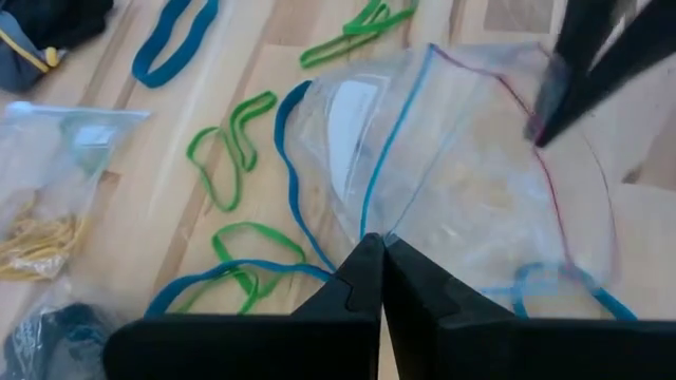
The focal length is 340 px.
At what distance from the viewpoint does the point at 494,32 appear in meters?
0.249

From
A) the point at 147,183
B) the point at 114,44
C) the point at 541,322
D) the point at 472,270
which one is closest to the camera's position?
the point at 541,322

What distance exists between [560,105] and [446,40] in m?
0.144

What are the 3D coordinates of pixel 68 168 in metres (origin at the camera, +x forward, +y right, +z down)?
(0.303, -0.245, -0.022)

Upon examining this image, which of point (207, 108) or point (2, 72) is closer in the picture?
point (207, 108)

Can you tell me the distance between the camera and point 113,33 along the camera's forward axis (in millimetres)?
345

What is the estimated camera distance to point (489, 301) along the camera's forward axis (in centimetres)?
6.4

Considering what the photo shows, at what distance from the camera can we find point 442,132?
235 millimetres

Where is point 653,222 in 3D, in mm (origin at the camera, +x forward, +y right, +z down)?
(190, 175, 17)

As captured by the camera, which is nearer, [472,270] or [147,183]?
[472,270]

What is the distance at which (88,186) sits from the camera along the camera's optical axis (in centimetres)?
29.1

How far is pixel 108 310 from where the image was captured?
250mm

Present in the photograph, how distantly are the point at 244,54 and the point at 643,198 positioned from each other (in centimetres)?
30.4

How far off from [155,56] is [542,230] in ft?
1.146

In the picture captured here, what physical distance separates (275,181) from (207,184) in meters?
0.056

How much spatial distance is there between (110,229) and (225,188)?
0.341 feet

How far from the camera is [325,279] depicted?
22.1 cm

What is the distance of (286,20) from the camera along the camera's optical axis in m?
0.297

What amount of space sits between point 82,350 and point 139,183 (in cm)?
13.1

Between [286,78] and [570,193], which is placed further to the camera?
[286,78]

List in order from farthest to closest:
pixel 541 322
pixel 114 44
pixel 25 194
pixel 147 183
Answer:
1. pixel 114 44
2. pixel 25 194
3. pixel 147 183
4. pixel 541 322

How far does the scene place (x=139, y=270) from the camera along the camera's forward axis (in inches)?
10.03

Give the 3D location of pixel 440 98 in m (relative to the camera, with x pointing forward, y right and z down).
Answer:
(0.242, 0.071, -0.067)
